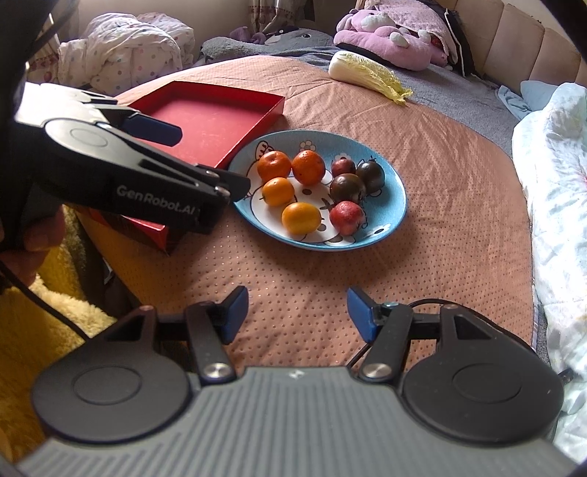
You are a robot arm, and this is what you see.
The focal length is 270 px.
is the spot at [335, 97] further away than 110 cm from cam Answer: No
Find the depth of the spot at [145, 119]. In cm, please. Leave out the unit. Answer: 17.4
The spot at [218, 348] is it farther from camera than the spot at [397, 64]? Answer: No
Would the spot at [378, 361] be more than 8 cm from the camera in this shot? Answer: No
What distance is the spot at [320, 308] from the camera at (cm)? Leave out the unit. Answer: 22.4
